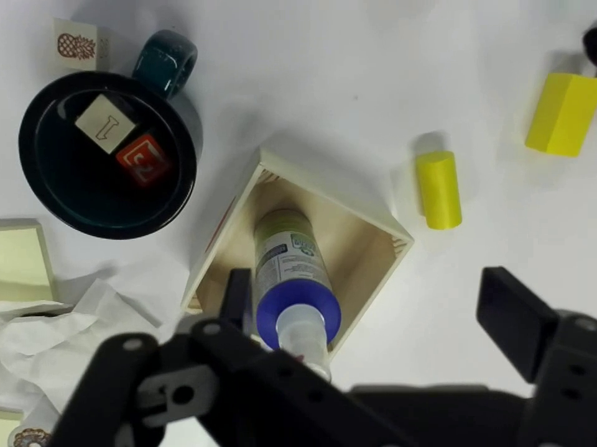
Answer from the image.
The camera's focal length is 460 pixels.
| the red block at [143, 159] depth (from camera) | 0.321 m. |
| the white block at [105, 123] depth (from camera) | 0.307 m. |
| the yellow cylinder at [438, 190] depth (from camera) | 0.378 m. |
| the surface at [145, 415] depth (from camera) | 0.104 m. |
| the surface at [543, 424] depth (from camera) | 0.076 m. |
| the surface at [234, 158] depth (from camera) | 0.375 m. |
